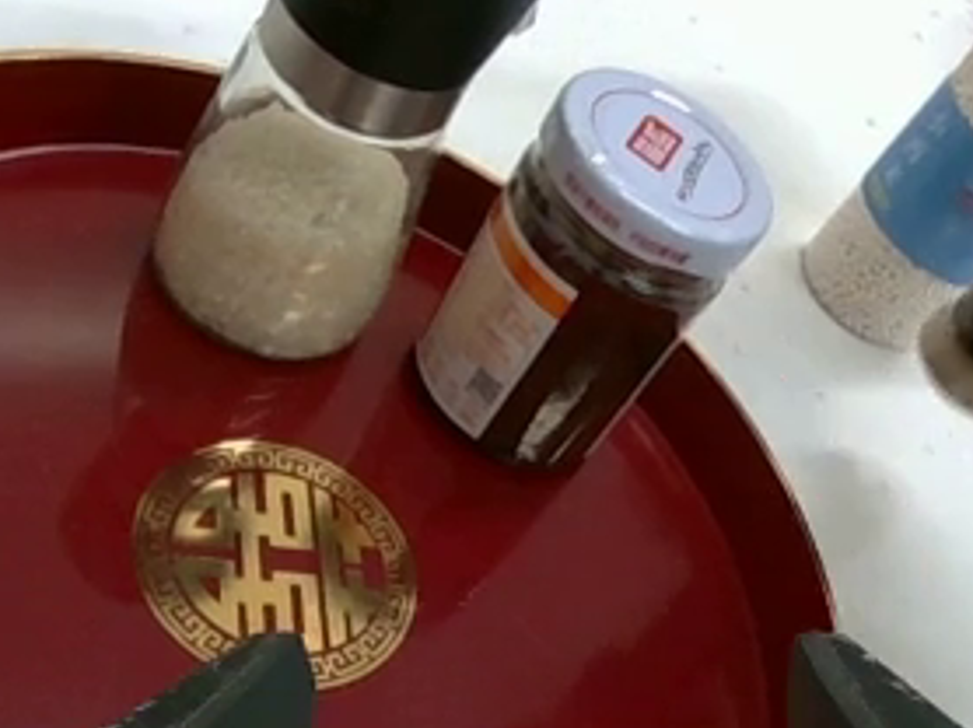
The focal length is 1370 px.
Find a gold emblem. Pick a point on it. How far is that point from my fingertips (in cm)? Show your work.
Where the fingertips would meet: pixel (543, 665), depth: about 14.9 cm
Gold emblem: pixel (274, 558), depth: about 32.9 cm
Forward = object depth - fingertip depth = 32.9 - 14.9 = 18.0 cm
Right of the fingertips: about -7.0 cm
Down from the fingertips: about -0.6 cm
Total distance = sqrt(forward^2 + right^2 + down^2) = sqrt(18.0^2 + (-7.0)^2 + (-0.6)^2) = 19.3 cm
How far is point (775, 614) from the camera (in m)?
0.39
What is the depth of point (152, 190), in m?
0.38
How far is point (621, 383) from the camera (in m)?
0.36
